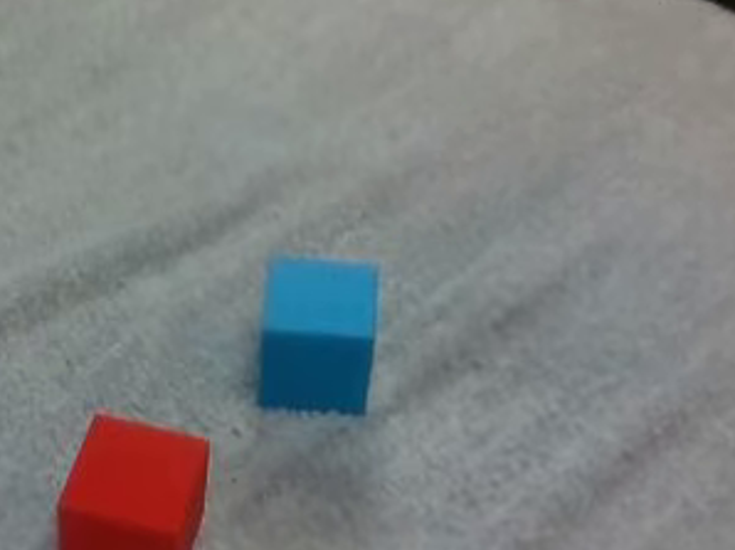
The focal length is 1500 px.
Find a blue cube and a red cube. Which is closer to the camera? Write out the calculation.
Blue cube: at (321, 336), depth: about 50.6 cm
Red cube: at (131, 506), depth: about 45.3 cm
Comparison: 45.3 < 50.6
Closer: red cube
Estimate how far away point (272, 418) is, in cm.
52.0
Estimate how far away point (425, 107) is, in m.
0.652
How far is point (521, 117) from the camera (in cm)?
64.4
